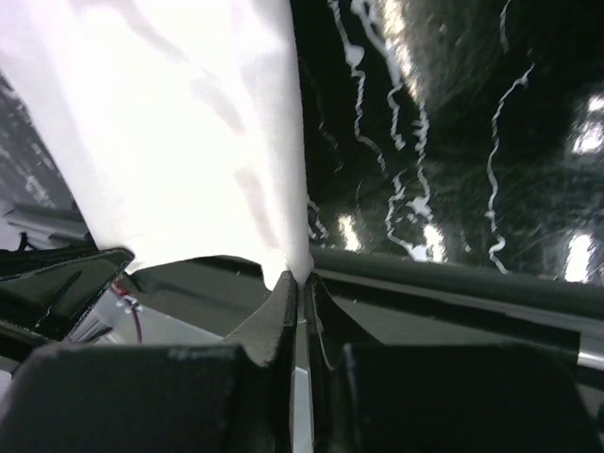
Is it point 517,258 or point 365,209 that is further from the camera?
point 365,209

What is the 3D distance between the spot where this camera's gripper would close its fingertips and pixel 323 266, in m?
0.091

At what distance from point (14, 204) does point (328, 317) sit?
0.661 metres

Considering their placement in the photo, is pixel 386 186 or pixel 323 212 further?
pixel 323 212

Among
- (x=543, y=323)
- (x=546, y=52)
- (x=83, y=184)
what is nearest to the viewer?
(x=546, y=52)

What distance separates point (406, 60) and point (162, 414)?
0.132 meters

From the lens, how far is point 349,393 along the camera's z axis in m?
0.033

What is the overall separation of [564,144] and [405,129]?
0.054 meters

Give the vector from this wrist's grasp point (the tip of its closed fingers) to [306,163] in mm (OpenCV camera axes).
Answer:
(2, -53, 36)

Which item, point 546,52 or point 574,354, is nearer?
point 546,52

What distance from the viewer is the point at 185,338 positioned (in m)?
0.514

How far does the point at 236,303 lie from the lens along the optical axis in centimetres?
34.0

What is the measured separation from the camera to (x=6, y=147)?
1.370ft

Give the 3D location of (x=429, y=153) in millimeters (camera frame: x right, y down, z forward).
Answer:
(49, -31, 146)

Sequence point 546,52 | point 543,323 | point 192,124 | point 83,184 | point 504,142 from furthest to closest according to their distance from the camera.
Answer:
point 83,184 → point 192,124 → point 543,323 → point 504,142 → point 546,52

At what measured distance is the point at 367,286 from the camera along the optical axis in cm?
22.9

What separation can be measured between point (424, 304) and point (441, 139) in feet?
0.345

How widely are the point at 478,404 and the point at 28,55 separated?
29.2 cm

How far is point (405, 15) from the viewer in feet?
0.392

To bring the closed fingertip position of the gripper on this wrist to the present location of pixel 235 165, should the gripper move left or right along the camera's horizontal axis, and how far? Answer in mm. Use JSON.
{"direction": "left", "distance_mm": 37}

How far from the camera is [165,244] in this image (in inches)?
10.91

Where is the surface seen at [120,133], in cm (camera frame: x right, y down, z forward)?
(-11.5, -6.0, 22.8)

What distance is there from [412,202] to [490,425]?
0.143 metres

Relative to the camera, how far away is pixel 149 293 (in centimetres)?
46.7

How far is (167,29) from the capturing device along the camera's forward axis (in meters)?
0.167

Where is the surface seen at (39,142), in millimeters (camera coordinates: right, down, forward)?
(-258, -86, 353)

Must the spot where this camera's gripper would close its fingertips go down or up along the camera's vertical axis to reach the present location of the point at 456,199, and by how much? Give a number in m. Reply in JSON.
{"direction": "up", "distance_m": 0.032}
